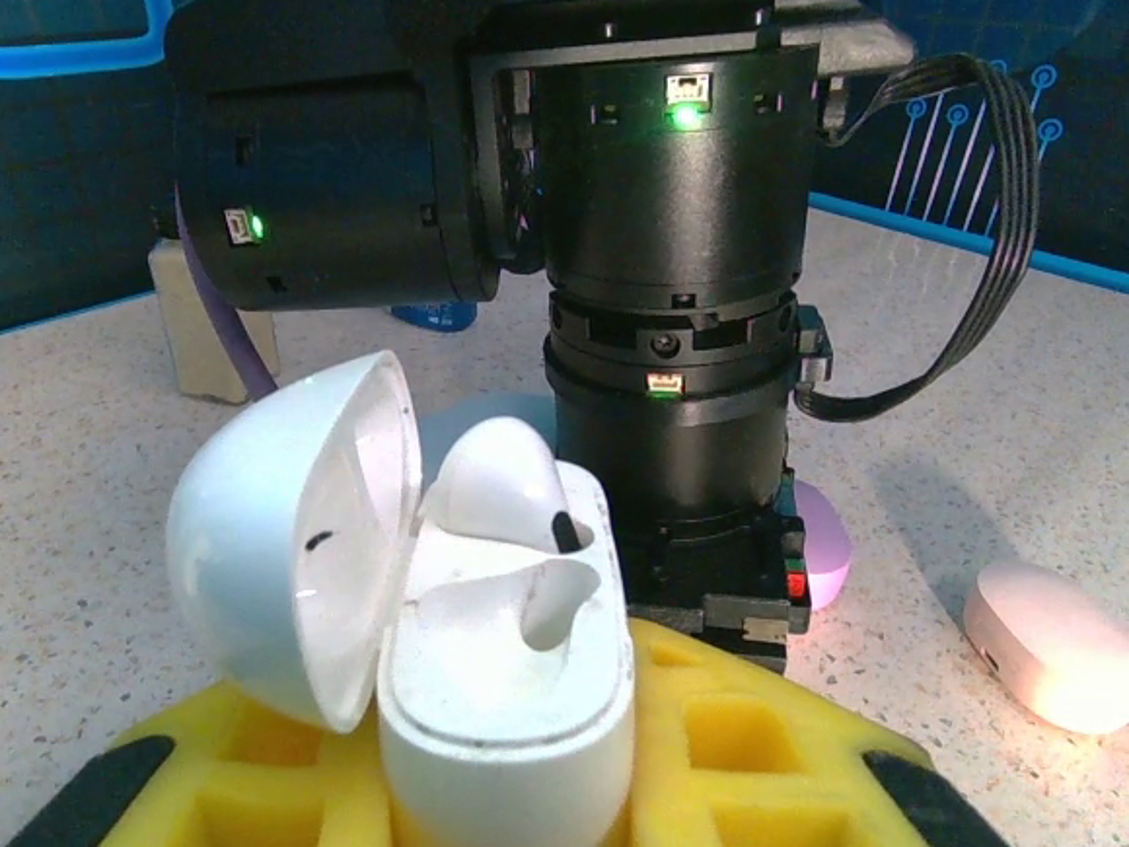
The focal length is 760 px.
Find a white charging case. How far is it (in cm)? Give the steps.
Location: (510, 709)
Opposite edges: (229, 421), (630, 767)
Span in pixels = √((630 - 229)² + (767 - 421)²) = 530 px
Physical span ≈ 4.2 cm
Depth = focal length · physical span / span in pixels = 760 · 4.2 / 530 = 6.0 cm
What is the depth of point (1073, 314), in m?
0.52
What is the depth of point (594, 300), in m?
0.16
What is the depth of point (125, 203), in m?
0.53
